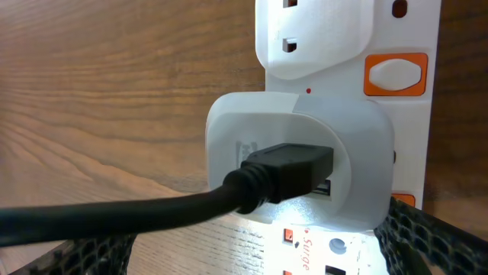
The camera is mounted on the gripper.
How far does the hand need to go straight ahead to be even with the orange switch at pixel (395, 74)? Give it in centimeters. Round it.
Estimated 2 centimeters.
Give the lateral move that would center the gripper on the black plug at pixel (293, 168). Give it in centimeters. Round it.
Approximately 1 centimeter right.
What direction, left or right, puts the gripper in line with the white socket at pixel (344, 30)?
Easy: right.
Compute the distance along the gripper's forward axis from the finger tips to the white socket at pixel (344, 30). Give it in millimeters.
Approximately 30 millimeters.
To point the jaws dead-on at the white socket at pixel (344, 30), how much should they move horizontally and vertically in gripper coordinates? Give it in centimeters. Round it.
Move the gripper 4 centimeters right and 7 centimeters up.
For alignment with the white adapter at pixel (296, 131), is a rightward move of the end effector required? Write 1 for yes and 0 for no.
1
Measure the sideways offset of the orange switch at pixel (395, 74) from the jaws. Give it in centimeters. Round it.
Best guess: 6 centimeters right.
